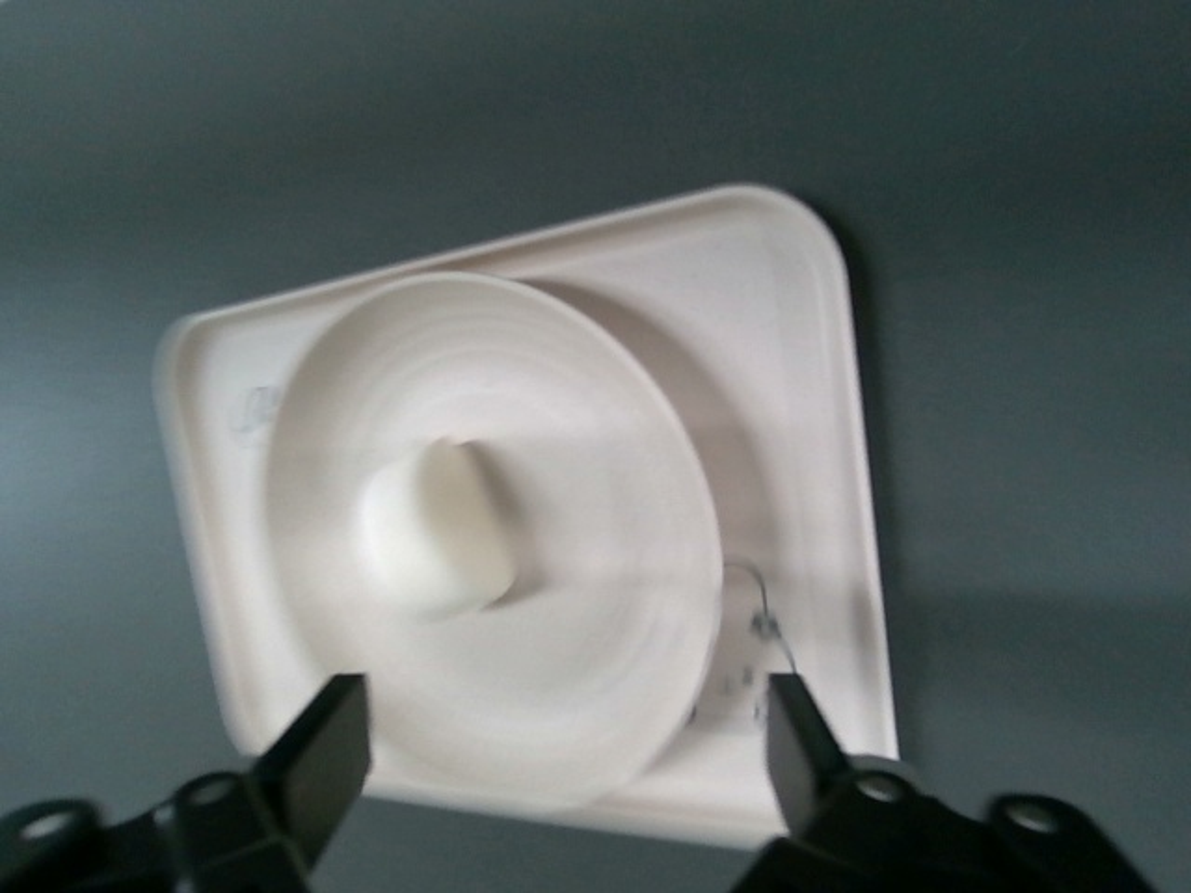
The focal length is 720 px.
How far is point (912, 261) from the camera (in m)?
0.221
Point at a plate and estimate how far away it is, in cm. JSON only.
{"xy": [531, 702], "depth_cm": 29.6}
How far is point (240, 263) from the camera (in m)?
0.323
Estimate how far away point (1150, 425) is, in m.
0.204
